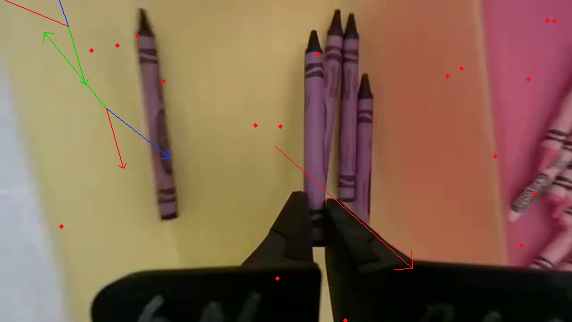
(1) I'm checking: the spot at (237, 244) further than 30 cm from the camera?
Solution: No
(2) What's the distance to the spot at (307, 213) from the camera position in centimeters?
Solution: 8.8 cm
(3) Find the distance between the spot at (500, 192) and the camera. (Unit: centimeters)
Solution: 16.6 cm
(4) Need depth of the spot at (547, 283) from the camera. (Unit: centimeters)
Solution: 3.7 cm
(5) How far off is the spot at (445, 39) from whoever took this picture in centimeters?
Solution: 16.3 cm
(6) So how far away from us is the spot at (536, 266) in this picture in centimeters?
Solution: 16.8 cm
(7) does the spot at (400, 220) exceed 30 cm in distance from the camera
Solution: No
